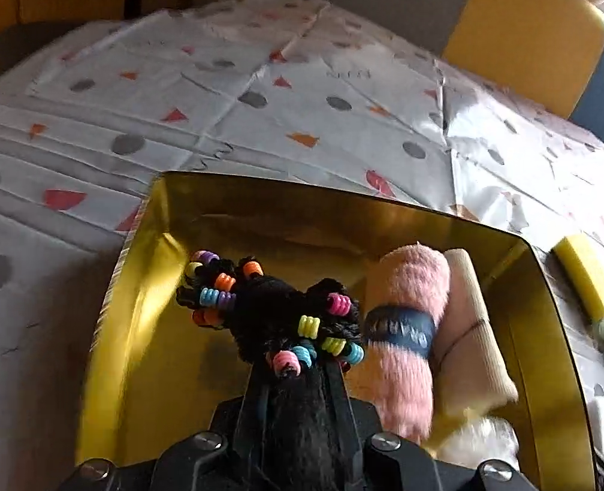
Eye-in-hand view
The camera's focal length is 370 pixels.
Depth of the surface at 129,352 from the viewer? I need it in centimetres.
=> 18.1 cm from the camera.
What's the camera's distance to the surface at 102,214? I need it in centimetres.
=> 23.5 cm or so.
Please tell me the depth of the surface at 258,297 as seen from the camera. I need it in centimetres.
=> Close to 11.6 cm.
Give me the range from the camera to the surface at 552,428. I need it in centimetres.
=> Close to 18.8 cm.
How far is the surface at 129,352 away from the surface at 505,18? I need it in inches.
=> Roughly 39.1 in.
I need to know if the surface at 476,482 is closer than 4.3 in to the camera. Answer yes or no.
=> Yes.
